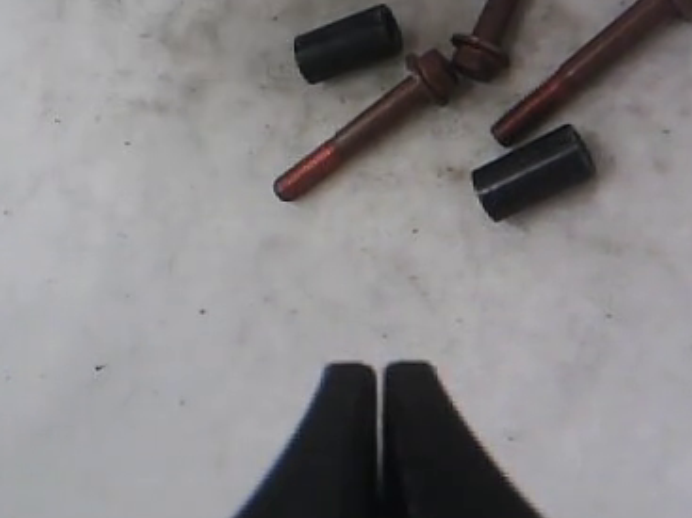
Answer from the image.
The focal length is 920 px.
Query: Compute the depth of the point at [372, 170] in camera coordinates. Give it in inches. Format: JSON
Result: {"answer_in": 12.3}
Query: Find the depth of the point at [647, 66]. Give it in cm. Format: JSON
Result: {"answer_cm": 27.6}
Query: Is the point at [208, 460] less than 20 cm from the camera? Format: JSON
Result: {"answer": false}
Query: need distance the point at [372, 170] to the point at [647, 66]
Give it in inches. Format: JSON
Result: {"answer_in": 3.8}
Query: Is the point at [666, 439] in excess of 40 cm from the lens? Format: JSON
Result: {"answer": false}
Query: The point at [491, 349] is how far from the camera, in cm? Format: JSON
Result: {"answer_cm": 29.0}
